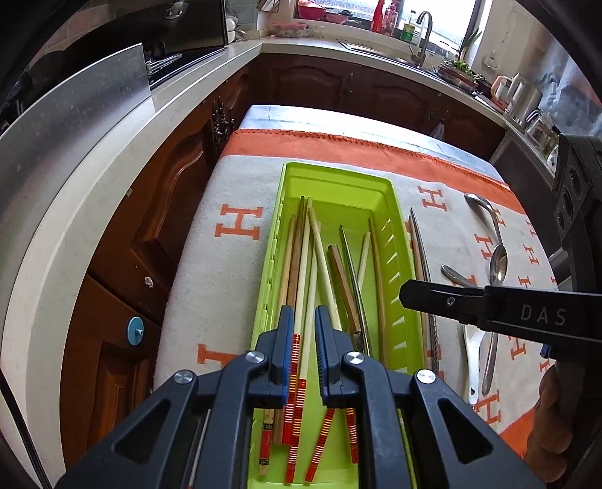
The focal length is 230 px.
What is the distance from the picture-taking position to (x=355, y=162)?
0.31 meters

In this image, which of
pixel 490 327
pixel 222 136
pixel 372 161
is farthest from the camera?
pixel 222 136

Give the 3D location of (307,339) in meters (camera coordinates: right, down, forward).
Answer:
(0.006, 0.066, 0.173)

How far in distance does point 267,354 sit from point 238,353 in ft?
0.32

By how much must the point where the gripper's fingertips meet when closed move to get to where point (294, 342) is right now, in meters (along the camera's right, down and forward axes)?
(-0.004, 0.033, 0.039)

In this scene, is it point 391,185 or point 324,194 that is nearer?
point 391,185

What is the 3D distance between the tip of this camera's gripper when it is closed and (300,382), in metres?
0.06

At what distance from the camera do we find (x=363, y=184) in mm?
236

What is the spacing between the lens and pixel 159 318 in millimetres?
280

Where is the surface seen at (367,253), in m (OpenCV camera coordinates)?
(0.069, -0.002, 0.226)

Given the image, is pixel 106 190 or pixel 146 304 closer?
pixel 106 190

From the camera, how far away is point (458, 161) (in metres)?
0.40

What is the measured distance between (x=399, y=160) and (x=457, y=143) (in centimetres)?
76.5

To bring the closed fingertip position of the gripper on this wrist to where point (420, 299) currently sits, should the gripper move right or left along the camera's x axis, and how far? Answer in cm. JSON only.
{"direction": "right", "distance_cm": 7.2}

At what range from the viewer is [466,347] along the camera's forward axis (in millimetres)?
178

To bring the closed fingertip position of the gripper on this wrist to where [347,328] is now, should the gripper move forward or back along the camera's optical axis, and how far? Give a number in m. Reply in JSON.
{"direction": "forward", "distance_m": 0.051}

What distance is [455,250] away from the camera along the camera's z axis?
0.818 feet

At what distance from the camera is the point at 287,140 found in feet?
1.06

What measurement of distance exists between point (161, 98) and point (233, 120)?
0.33m

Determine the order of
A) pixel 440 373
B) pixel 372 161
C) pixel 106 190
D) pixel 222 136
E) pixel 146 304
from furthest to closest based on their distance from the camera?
pixel 222 136 → pixel 372 161 → pixel 146 304 → pixel 440 373 → pixel 106 190

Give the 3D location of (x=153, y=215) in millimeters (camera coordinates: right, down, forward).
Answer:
(-196, -54, 263)

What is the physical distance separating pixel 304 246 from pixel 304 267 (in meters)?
0.02

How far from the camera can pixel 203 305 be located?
0.601 ft

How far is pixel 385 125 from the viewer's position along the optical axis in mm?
416

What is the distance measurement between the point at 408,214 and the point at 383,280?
0.384 feet

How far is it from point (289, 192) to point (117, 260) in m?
0.20

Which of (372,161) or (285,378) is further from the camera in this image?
(372,161)
